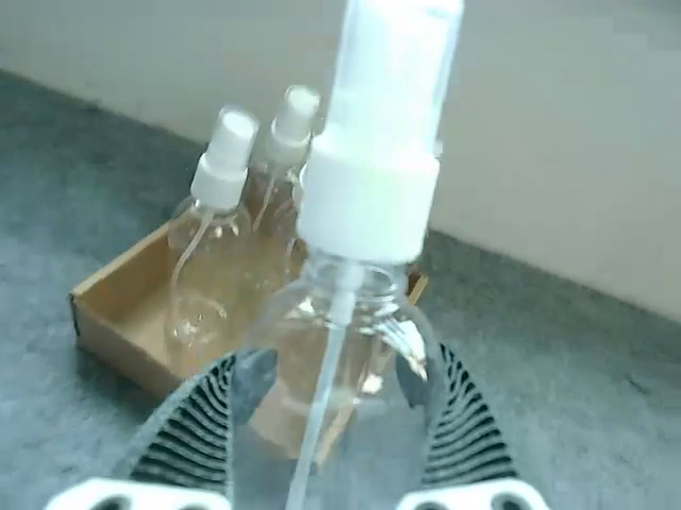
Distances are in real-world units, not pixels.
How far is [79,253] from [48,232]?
28mm

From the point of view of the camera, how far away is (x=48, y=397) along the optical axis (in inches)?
9.78

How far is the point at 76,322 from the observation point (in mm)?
257

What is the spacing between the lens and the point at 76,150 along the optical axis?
382 millimetres

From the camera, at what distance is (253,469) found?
3.78 inches

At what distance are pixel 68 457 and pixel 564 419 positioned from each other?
30.2 centimetres

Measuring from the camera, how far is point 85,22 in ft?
1.255

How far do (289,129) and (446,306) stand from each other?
201 millimetres

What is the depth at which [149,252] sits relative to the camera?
281 millimetres

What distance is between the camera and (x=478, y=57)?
1.118 feet

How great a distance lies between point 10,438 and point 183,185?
217mm

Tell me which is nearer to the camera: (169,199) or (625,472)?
(625,472)

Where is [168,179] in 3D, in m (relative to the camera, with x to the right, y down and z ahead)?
(-0.148, -0.062, 0.389)

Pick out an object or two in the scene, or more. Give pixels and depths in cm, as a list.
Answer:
- pale wall (553, 126): 36.1 cm

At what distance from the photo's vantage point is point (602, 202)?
392 millimetres

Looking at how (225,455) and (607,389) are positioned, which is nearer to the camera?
(225,455)

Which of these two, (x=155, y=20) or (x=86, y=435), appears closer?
(x=86, y=435)

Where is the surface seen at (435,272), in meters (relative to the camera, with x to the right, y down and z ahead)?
(0.070, 0.015, 0.402)
